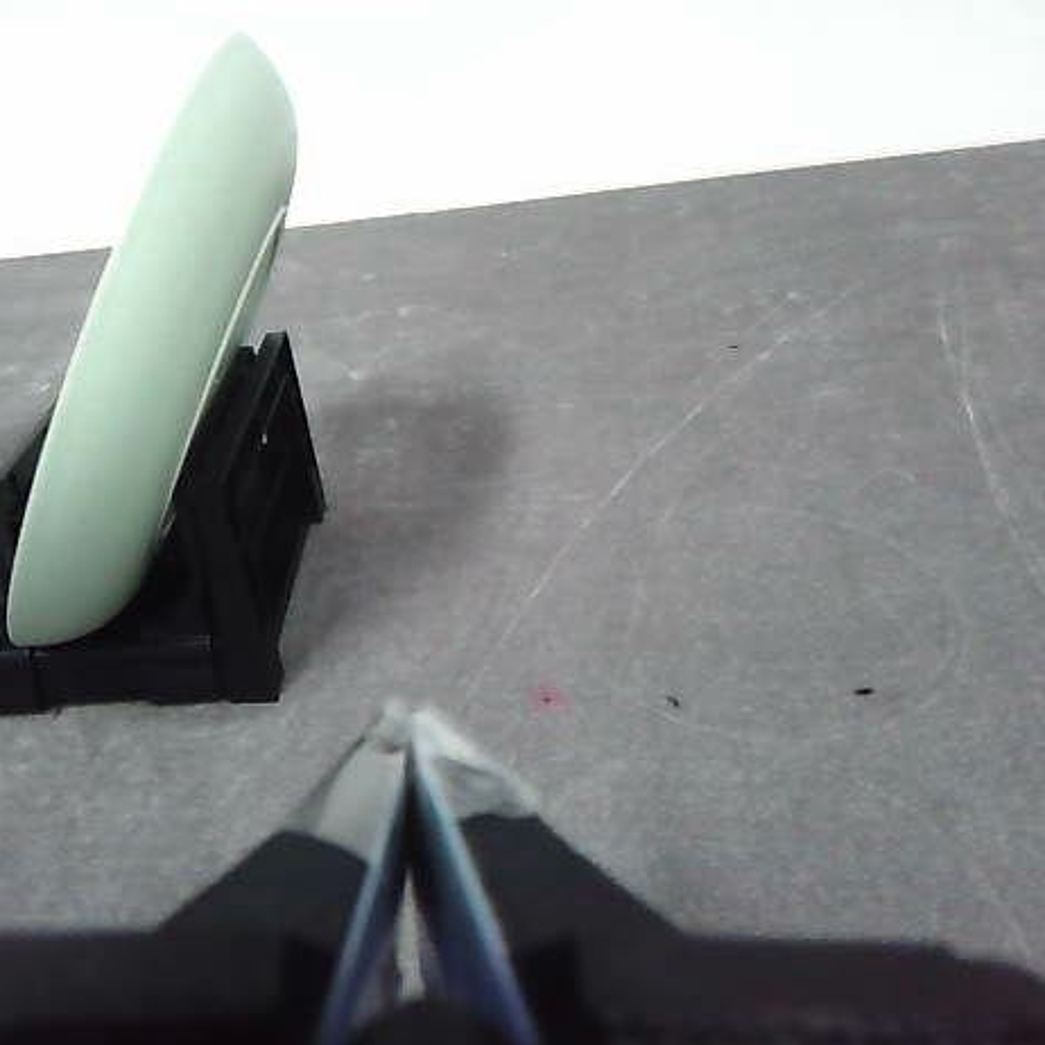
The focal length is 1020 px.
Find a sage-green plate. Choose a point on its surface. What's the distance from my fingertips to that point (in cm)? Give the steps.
Where the fingertips would meet: pixel (410, 736), depth ≈ 13.4 cm
Sage-green plate: pixel (184, 277), depth ≈ 23.9 cm
Ahead = object depth - fingertip depth = 23.9 - 13.4 = 10.5 cm
Right of the fingertips ≈ -5.3 cm
Down from the fingertips ≈ -8.8 cm
Total distance = sqrt(ahead^2 + right^2 + down^2) = sqrt(10.5^2 + (-5.3)^2 + (-8.8)^2) = 14.7 cm
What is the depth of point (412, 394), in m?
0.49
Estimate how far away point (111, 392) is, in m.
0.23
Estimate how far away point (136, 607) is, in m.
0.32
